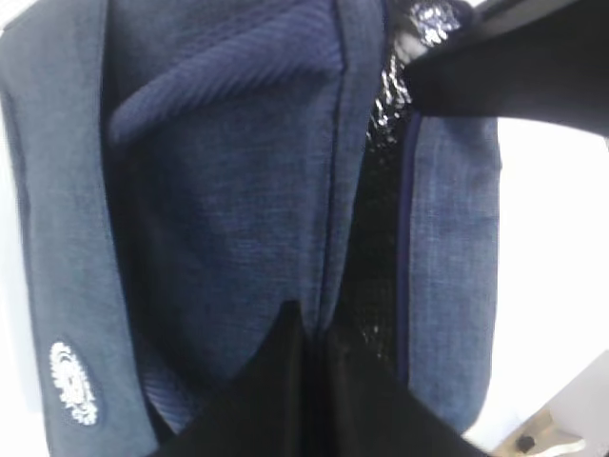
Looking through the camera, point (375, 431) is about 6.6cm away.
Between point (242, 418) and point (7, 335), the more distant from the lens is point (7, 335).
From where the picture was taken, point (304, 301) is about 10.8cm away.
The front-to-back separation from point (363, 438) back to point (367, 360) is 2.4cm.
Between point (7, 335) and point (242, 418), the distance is 24.0cm.
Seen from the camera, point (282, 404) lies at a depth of 7.4cm.
